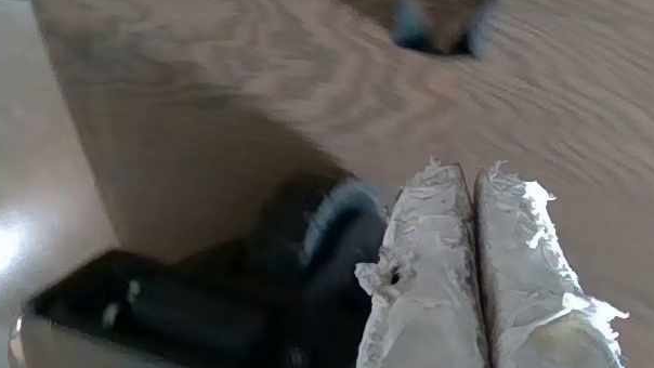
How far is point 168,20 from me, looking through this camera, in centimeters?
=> roughly 63.4 centimeters
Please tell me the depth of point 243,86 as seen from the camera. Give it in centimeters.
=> roughly 62.8 centimeters
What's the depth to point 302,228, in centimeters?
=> roughly 52.4 centimeters
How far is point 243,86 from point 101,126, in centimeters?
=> roughly 22.0 centimeters
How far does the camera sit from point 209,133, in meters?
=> roughly 0.685 meters
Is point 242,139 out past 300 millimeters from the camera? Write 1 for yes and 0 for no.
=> 1
